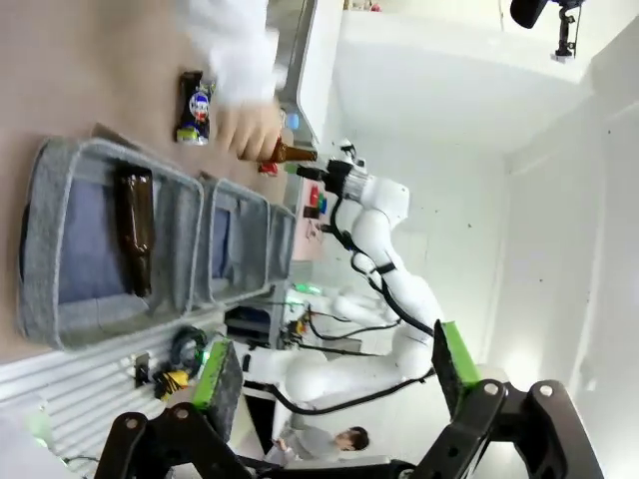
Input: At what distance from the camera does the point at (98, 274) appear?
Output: 423mm.
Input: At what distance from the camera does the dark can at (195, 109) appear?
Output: 552mm.
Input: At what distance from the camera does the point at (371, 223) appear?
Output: 891mm.
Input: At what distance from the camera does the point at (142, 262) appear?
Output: 470mm.
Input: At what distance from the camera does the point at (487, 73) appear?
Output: 2164mm.
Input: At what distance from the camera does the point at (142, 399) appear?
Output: 765mm.
